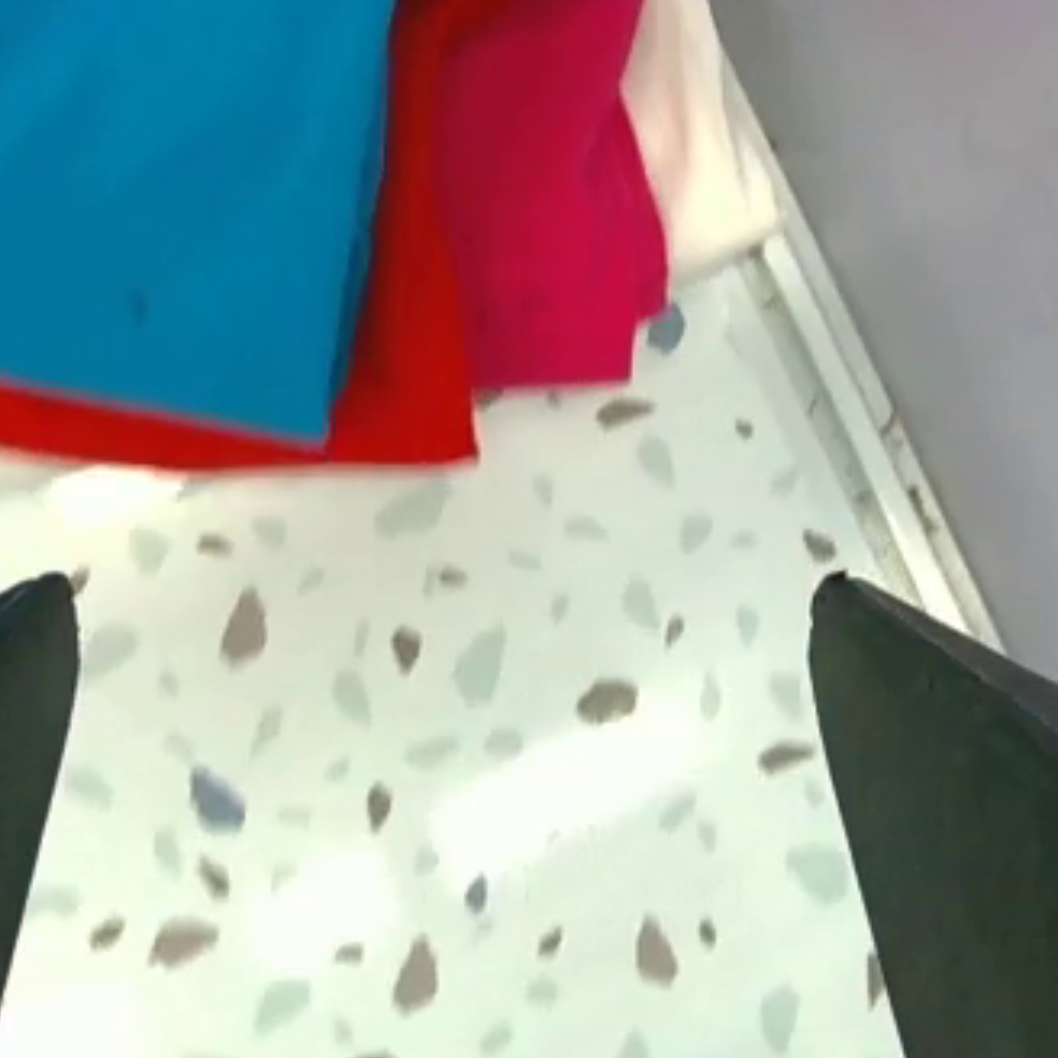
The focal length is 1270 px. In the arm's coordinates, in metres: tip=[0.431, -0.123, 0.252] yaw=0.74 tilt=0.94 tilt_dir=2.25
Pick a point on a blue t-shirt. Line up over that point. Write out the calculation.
Blue t-shirt: at (11, 24)
Going straight down, the gripper lands at: (389, 561)
Gap right in the image ≈ -0.085 m
Gap up in the image ≈ 0.119 m
Image right, in the arm's axes = (cos(yaw), sin(yaw)) = (cos(0.74), sin(0.74)) = (0.738, 0.674)
Image up, in the arm's axes = (-sin(yaw), cos(yaw)) = (-0.674, 0.738)
Move = gap right · image right + gap up · image up = -0.085 · (0.738, 0.674) + 0.119 · (-0.674, 0.738) = (-0.143, 0.031) m
Target = tip + move = (0.431, -0.123) + (-0.143, 0.031) = (0.288, -0.092) m
Distance to move = √((-0.143)² + 0.031²) = 0.146 m
Lined up before moving (within 0.02 m)? 0.146 ≥ 0.02, so no
